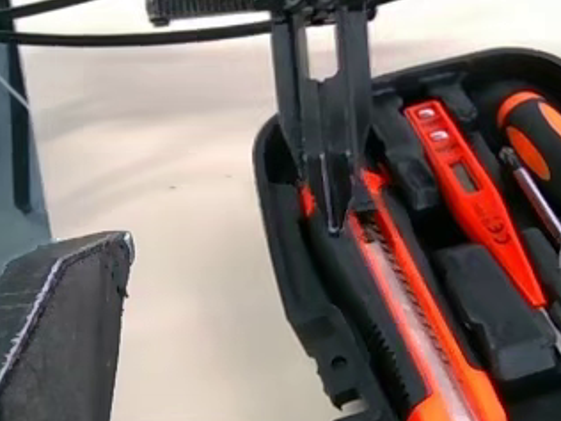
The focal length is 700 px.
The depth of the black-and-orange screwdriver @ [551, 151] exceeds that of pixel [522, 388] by 5 cm.
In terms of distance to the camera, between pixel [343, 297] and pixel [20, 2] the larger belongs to pixel [20, 2].
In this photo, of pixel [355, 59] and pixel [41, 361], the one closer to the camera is pixel [41, 361].
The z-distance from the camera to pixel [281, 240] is 24 cm.
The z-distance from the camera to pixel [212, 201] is 30 cm.
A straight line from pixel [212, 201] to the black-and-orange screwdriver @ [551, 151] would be 14 cm long.
